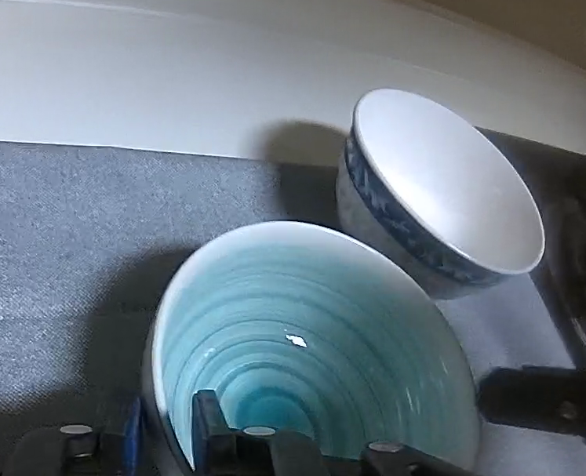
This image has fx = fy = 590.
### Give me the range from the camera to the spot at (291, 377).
~21.1cm

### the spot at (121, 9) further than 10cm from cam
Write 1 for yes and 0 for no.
1

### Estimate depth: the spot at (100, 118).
~28.1cm

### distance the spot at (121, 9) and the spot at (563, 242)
~34.8cm

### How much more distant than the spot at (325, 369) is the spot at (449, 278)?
~4.2cm

